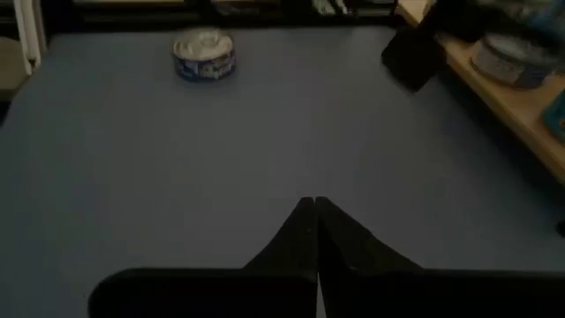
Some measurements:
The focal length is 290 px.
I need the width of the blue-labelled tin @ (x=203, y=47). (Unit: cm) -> Around 7.5 centimeters.
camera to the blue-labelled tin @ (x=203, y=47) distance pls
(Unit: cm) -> Around 36.7 centimeters.
